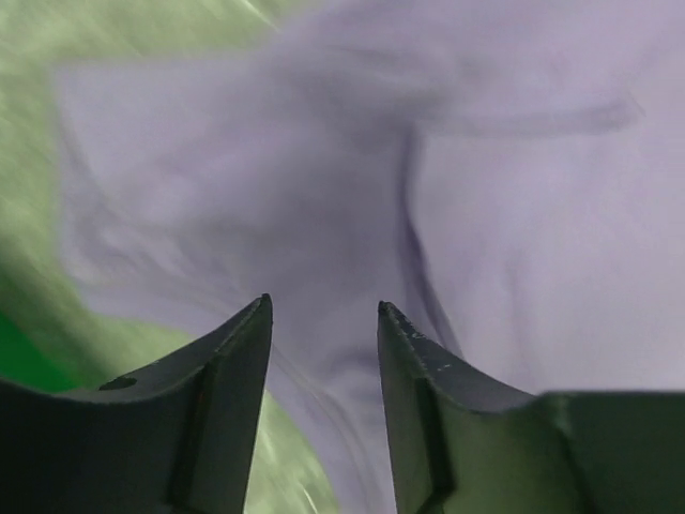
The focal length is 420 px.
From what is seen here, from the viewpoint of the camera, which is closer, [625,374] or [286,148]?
[286,148]

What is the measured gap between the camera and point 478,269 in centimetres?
20.7

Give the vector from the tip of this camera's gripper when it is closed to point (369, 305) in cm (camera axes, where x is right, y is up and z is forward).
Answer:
(2.0, -0.5, 5.6)

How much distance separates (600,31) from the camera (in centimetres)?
18.3

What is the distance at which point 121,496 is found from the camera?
0.188 feet

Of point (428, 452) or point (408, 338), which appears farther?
point (408, 338)

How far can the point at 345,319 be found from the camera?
20.6 cm

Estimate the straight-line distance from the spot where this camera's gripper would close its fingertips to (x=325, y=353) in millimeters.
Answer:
67

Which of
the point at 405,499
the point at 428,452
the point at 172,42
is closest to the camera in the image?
the point at 428,452

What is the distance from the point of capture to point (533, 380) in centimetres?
23.0

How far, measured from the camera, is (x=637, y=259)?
0.712 feet

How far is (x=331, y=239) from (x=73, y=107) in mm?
118

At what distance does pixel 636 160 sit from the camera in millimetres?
201

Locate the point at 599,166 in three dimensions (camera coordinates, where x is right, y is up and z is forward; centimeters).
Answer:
(12.5, 4.5, 20.0)

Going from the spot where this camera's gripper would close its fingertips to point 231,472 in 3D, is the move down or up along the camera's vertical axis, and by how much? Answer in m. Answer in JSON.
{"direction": "down", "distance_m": 0.034}

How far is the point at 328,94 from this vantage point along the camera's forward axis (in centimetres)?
17.6

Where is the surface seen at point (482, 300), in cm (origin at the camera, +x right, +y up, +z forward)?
(7.2, -2.1, 21.2)

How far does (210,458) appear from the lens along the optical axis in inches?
3.32

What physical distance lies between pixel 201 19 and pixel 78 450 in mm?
165

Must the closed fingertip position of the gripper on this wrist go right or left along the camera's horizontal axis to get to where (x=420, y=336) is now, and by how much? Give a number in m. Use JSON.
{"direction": "right", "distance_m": 0.026}

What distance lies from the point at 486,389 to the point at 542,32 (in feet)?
0.564

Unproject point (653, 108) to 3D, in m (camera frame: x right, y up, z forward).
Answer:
(0.147, 0.071, 0.195)

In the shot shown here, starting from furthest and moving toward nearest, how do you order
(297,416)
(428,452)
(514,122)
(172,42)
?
(297,416), (514,122), (172,42), (428,452)

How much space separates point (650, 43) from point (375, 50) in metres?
0.126

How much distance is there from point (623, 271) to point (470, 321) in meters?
0.086

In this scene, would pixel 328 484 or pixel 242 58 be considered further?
pixel 328 484

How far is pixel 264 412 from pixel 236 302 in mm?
62
